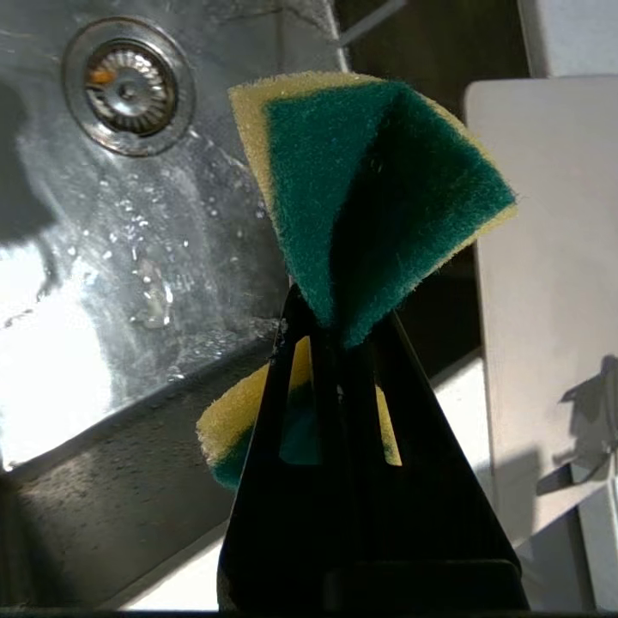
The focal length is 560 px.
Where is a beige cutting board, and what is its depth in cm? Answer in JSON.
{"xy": [561, 130], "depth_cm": 45.1}
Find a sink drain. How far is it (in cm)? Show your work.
Pixel: (126, 71)
Opposite edges: (66, 95), (190, 78)
Size in the image = √((190 − 66)² + (95 − 78)²) = 125 px
Physical size ≈ 11.3 cm
Distance = focal length × physical size / size in the image = 560 × 11.3 / 125 = 50.6 cm
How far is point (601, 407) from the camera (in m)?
0.525
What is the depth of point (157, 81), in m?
0.503
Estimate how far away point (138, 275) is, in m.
0.504
